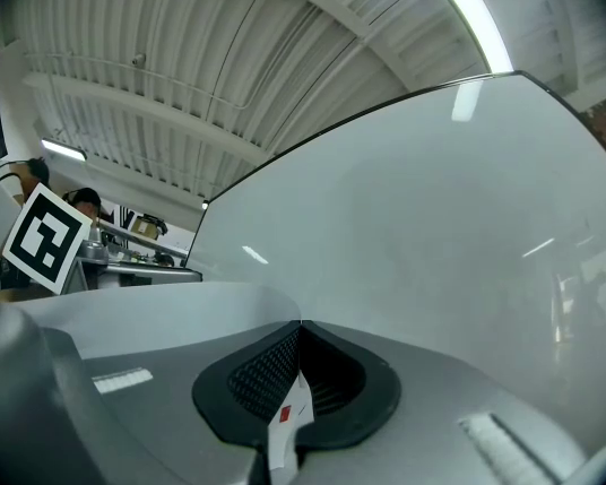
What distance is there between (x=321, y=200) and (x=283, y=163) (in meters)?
0.25

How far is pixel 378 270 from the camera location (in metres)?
0.21

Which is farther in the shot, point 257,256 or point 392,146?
point 257,256

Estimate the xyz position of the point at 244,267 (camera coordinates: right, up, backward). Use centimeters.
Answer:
(-13.6, -5.8, -38.4)

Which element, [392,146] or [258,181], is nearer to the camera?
[392,146]

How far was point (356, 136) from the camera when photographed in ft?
1.09

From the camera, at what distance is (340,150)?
346 millimetres

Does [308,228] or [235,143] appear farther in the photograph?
[235,143]

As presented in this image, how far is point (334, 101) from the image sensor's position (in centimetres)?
124.1

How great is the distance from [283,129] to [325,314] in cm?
185.0

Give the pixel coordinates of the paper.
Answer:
(285,421)

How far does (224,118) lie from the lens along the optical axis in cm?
144.3

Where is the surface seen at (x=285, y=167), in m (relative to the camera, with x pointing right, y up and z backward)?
(-0.050, 0.214, -0.462)

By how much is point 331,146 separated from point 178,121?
197.4 cm

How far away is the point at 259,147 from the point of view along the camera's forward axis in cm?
176.8

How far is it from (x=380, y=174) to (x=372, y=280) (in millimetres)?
175

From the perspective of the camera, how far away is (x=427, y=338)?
0.15 m

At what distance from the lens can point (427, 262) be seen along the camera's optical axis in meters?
0.17
